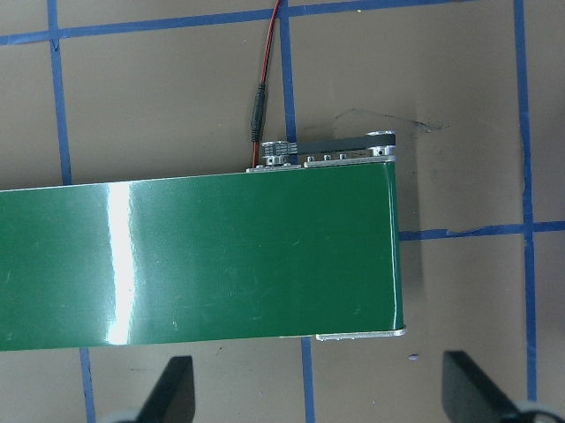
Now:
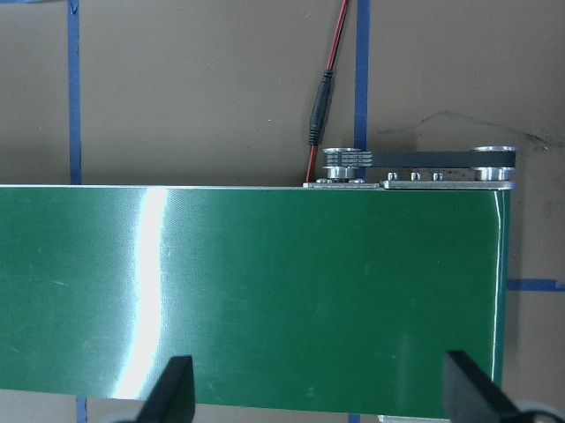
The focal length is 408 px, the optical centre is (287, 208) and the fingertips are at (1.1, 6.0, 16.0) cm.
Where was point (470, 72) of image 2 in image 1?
[369, 78]
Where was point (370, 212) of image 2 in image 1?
[296, 186]
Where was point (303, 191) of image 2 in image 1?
[246, 175]
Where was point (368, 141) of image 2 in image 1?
[297, 135]
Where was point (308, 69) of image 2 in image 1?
[246, 83]
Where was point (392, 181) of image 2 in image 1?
[310, 162]
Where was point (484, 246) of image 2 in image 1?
[379, 204]
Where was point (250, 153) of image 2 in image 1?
[206, 151]
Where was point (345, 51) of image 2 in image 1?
[274, 68]
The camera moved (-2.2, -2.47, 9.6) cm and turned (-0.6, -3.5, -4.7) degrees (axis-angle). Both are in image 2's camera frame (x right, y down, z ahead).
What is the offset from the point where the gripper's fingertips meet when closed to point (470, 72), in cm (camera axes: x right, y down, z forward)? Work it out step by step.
Match in image 1: (369, 78)
Lens distortion: small
Without the rotation = (369, 78) rotated by (0.6, 3.5, 4.7) degrees = (406, 80)
Parallax in x = 406 - 470 = -64 px
Pixels from centre = 406 - 287 = 119 px
Depth = (focal length * move right - pixels from centre * move ahead) / parallax = (408 * (-2.2) - 119 * 9.6) / (-64) = (-897.6 - 1142.4) / (-64) = -2040 / (-64) = 31.9 cm
Right of the camera = (x - centre x) * depth / focal length = (470 - 287) * 31.9 / 408 = 14.3 cm
Down from the camera = (y - centre y) * depth / focal length = (72 - 208) * 31.9 / 408 = -10.6 cm
From the fingertips = (right, down, depth) - fingertips = (14.3, -10.6, 31.9) - (1.1, 6.0, 16.0) = (13.2, -16.6, 15.9) cm
Is that point where the fingertips would close? no
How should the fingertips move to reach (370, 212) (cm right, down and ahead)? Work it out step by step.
Match in image 1: (296, 186)
Lens distortion: small
Without the rotation = (296, 186) rotated by (0.6, 3.5, 4.7) degrees = (323, 183)
Parallax in x = 323 - 370 = -47 px
Pixels from centre = 323 - 287 = 36 px
Depth = (focal length * move right - pixels from centre * move ahead) / parallax = (408 * (-2.2) - 36 * 9.6) / (-47) = (-897.6 - 345.6) / (-47) = -1243.2 / (-47) = 26.5 cm
Right of the camera = (x - centre x) * depth / focal length = (370 - 287) * 26.5 / 408 = 5.4 cm
Down from the camera = (y - centre y) * depth / focal length = (212 - 208) * 26.5 / 408 = 0.3 cm
From the fingertips = (right, down, depth) - fingertips = (5.4, 0.3, 26.5) - (1.1, 6.0, 16.0) = (4.3, -5.7, 10.5) cm
Is that point where the fingertips would close? no
